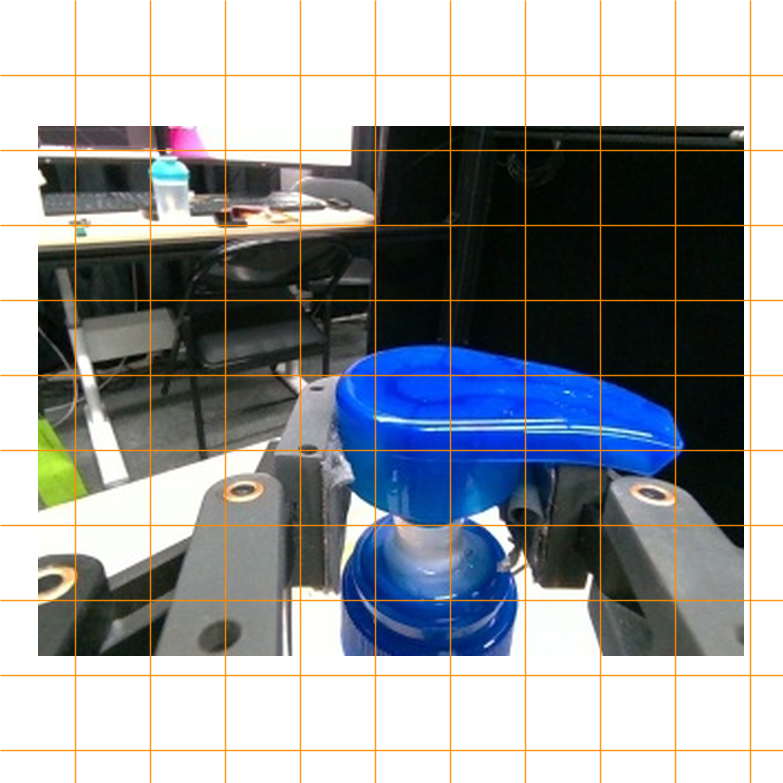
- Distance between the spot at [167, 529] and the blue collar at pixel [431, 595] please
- ~0.45 m
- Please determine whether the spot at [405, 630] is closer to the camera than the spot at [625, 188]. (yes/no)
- yes
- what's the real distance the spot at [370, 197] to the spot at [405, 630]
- ~2.13 m
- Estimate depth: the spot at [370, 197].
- ~2.03 m
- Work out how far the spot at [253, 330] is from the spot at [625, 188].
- ~1.01 m
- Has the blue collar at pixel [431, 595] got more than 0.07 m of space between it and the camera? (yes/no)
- yes
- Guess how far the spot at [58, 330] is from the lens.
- ~1.67 m
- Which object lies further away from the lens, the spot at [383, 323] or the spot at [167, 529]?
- the spot at [383, 323]
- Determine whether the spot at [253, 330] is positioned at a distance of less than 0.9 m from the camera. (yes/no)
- no
